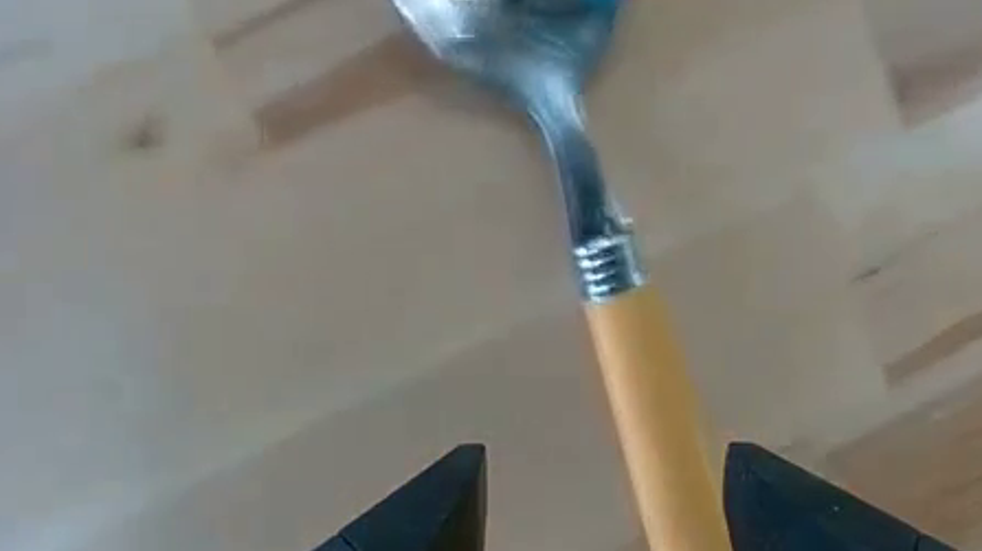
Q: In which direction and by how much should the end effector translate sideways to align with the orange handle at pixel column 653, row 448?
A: right: 0.9 cm
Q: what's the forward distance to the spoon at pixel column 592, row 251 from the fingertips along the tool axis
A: 3.1 cm
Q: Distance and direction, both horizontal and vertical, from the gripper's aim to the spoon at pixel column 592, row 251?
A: left: 0.3 cm / up: 2.9 cm
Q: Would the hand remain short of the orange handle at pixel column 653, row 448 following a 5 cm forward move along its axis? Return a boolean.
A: false
